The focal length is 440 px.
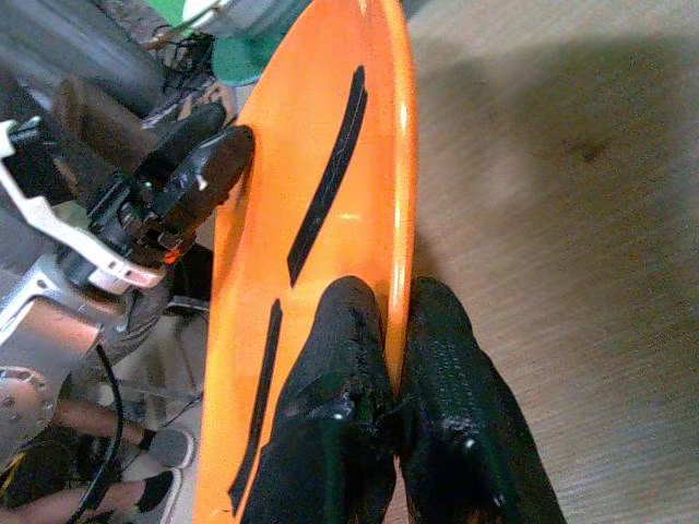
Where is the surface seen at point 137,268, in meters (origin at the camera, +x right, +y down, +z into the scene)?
(-0.120, 0.005, 0.249)

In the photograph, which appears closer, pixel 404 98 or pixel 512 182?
pixel 404 98

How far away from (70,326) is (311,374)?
25.6 cm

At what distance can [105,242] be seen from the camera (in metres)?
0.244

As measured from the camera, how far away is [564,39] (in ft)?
0.571

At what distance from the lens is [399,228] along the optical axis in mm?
77

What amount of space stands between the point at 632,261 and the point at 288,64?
167 mm

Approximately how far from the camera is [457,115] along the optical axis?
193mm

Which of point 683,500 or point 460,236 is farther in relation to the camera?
point 460,236

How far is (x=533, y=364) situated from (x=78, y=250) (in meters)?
0.232

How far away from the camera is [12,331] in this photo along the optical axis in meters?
0.250

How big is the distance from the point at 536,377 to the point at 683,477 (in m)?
0.042

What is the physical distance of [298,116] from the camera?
20.3cm

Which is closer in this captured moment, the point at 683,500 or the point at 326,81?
the point at 683,500

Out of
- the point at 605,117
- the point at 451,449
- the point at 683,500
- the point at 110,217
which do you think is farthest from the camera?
the point at 110,217

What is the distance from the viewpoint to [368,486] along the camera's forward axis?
2.38 inches

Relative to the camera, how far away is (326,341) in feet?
0.232

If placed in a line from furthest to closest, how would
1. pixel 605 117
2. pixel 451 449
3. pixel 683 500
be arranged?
1. pixel 605 117
2. pixel 683 500
3. pixel 451 449

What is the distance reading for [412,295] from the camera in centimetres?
8.1

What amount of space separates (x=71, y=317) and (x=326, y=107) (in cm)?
20.3

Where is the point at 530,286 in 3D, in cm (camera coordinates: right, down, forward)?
(6.2, 1.0, 14.9)

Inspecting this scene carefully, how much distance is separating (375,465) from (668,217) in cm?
12.2

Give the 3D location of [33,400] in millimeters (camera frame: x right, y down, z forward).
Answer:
(-191, 86, 265)
